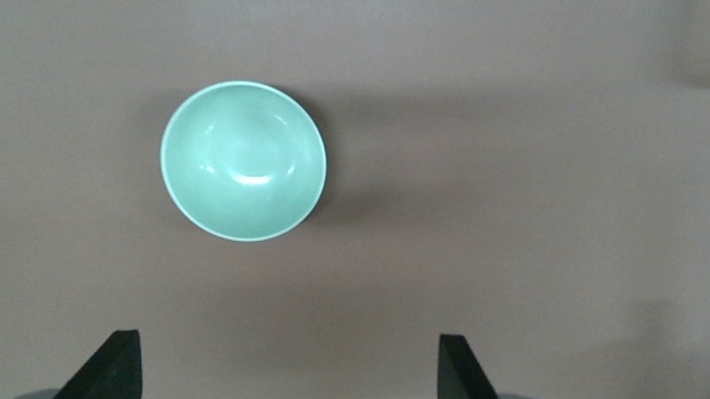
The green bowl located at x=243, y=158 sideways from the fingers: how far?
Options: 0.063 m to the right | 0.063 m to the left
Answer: 0.063 m to the left
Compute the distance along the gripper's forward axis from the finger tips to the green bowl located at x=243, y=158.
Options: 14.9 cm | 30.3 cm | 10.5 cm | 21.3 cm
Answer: 30.3 cm
